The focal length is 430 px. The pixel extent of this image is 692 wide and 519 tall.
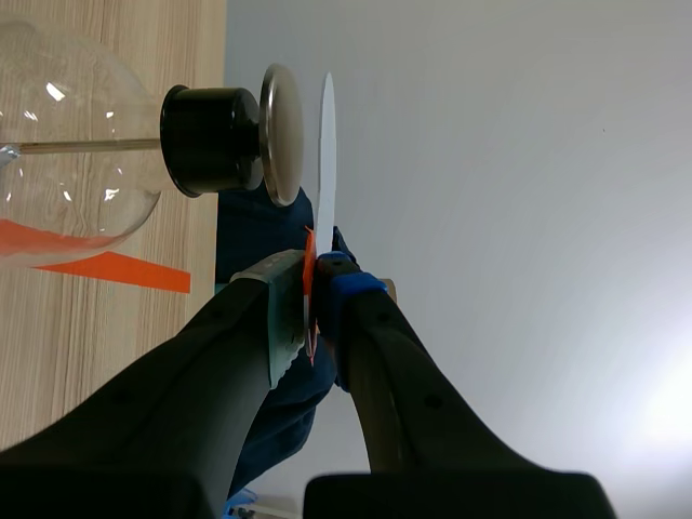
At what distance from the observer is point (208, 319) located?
0.086 metres

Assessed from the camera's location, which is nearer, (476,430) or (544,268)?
(476,430)

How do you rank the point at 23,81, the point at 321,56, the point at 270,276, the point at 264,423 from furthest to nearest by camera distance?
the point at 321,56 → the point at 264,423 → the point at 23,81 → the point at 270,276

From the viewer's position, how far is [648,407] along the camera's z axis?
139.8 cm

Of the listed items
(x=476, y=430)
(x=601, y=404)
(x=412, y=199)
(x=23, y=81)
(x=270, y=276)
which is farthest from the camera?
(x=601, y=404)

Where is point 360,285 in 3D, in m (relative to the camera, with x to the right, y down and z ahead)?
(0.002, 0.007, 0.105)

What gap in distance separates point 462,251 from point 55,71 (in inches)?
40.26

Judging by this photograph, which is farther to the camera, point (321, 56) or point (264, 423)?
point (321, 56)

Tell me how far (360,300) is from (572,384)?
1.496 metres

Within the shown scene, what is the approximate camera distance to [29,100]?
0.129 metres

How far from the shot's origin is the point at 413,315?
121.4 centimetres

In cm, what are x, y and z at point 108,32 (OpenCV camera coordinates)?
(-16.8, -15.4, 28.6)

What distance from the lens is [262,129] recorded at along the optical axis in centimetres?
12.5

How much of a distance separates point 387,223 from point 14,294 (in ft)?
2.888

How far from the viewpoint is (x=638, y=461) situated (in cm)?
159.5

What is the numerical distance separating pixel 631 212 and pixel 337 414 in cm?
112.9

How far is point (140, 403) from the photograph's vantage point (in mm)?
62

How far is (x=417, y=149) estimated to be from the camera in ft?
3.139

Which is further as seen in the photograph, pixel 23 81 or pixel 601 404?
pixel 601 404

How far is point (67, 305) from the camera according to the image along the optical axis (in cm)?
24.7

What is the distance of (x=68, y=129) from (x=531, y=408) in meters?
1.594

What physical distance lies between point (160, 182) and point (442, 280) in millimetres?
1041

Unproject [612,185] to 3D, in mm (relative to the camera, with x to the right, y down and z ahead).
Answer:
(612, -169, 987)
